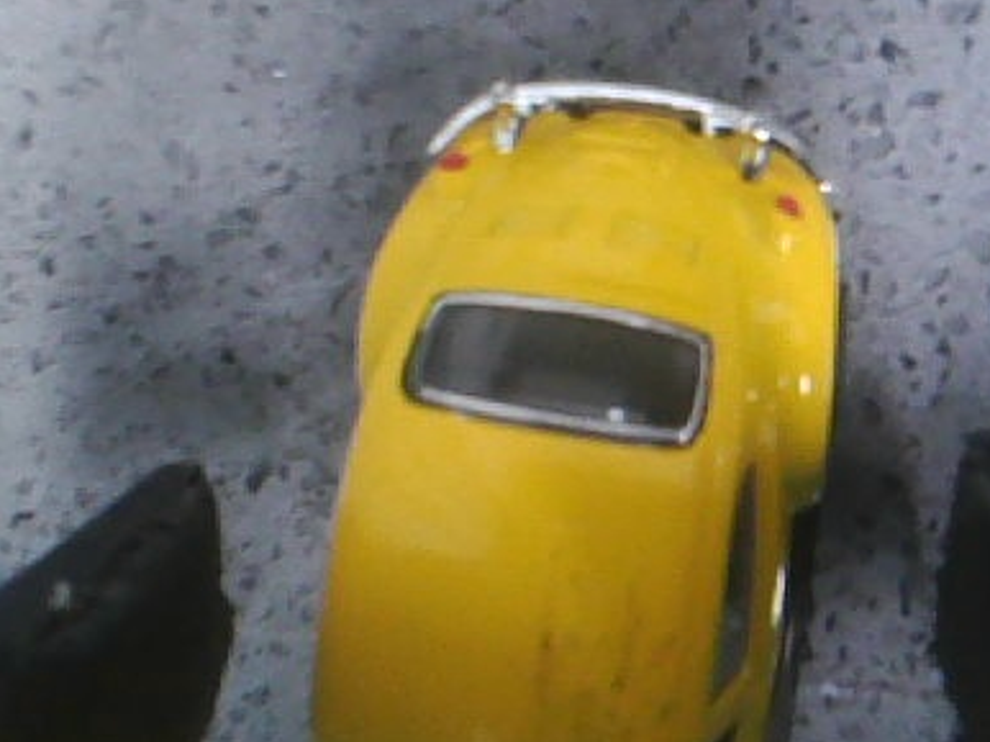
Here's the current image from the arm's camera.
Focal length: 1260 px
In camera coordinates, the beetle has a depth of 92 millimeters.
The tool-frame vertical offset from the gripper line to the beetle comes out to 18 millimeters up.
